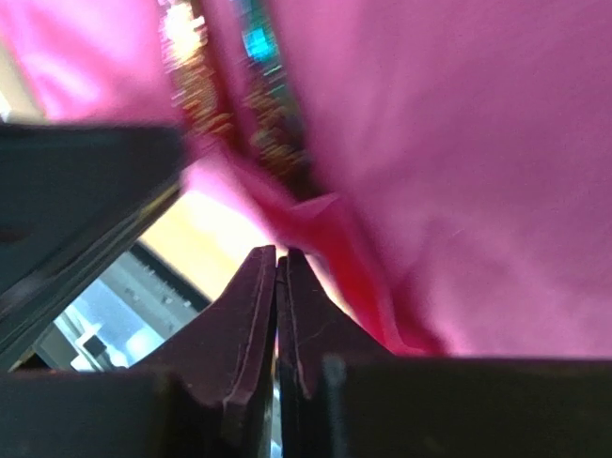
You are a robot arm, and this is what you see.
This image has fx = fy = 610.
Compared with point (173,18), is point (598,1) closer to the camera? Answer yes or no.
yes

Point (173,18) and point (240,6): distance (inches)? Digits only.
1.0

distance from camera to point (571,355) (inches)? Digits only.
4.8

